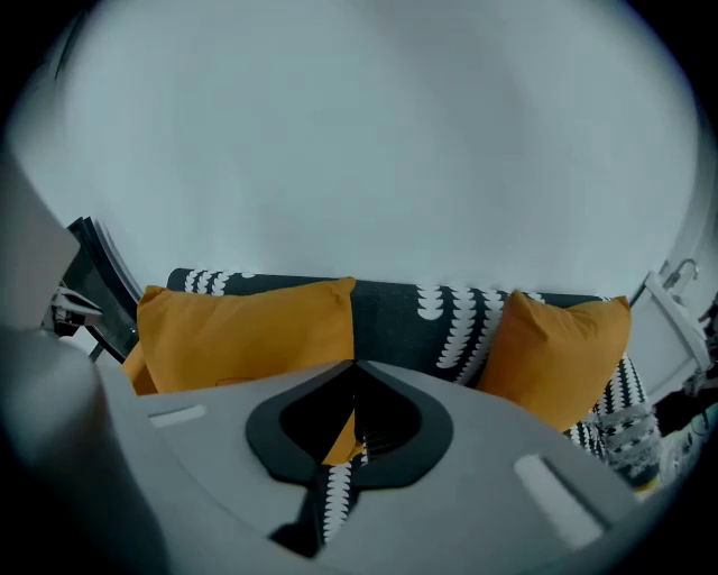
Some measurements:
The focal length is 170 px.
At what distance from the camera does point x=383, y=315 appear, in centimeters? 25.4 centimeters
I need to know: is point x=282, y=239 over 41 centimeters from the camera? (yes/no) no
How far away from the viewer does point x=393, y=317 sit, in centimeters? 25.2 centimeters
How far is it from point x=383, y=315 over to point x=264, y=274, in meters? 0.227 meters
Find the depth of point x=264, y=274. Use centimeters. 29.5 centimeters
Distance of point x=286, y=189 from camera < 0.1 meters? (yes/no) no
